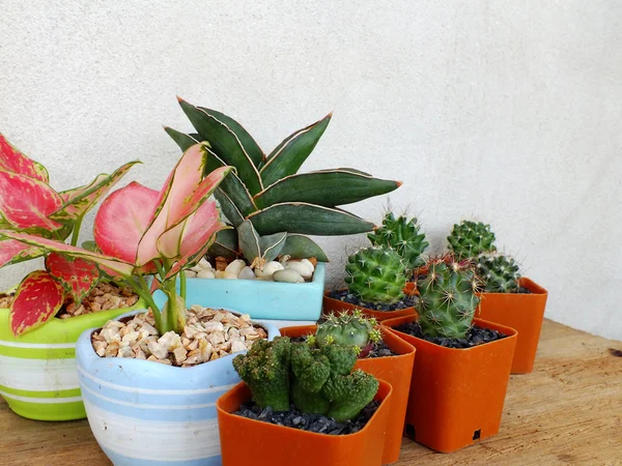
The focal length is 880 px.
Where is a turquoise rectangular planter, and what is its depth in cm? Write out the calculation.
Location: (262, 296)
Edges: (157, 300), (320, 298)
Size in the image = √((320 − 157)² + (300 − 298)²) = 163 px
True size ≈ 9.8 cm
Distance from the camera = focal length × true size ÷ size in the image = 880 × 9.8 ÷ 163 = 52.9 cm
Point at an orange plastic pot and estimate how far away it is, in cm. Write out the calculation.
Location: (457, 389)
Edges: (429, 447), (489, 322)
Size in the image = √((489 − 429)² + (447 − 322)²) = 139 px
True size ≈ 7.8 cm
Distance from the camera = focal length × true size ÷ size in the image = 880 × 7.8 ÷ 139 = 49.4 cm
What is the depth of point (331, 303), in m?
0.58
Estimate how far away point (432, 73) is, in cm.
68.4
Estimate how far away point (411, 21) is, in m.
0.66
